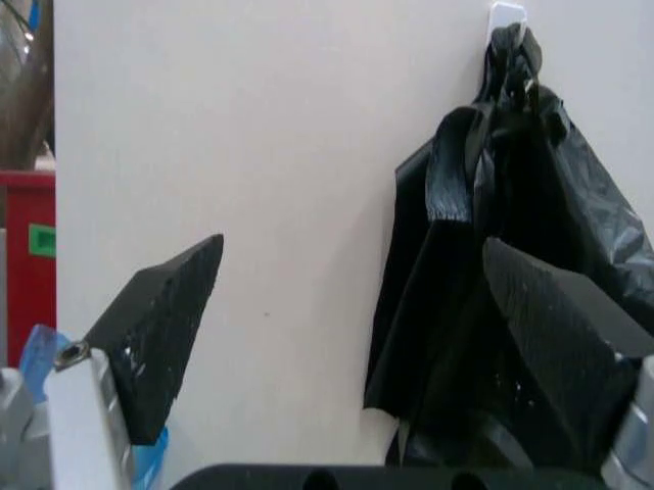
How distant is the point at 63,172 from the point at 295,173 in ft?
1.082

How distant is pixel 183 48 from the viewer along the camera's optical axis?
449 millimetres

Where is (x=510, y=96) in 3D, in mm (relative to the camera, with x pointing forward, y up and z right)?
(431, 149, 243)

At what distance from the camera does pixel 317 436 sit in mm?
534

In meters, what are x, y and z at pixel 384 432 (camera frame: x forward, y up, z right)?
(0.536, -0.224, 0.097)

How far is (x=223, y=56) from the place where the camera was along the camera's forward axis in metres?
0.453

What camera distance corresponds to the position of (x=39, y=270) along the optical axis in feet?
2.033

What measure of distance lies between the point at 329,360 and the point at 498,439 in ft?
0.819

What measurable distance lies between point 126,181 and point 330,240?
30.1 centimetres

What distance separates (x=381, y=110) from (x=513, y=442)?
1.278 feet

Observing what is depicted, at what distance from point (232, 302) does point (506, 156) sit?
40.1cm

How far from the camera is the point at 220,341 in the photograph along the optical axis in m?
0.509

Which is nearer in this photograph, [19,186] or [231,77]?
[231,77]

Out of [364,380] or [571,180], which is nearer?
[571,180]

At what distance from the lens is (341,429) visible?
1.751 feet

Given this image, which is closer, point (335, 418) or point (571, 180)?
point (571, 180)

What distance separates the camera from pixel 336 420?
0.531 meters

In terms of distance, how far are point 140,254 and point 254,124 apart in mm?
222

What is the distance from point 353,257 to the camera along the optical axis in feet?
1.635

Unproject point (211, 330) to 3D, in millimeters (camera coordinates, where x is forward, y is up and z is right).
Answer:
(504, -93, -173)

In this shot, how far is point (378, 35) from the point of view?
1.499ft
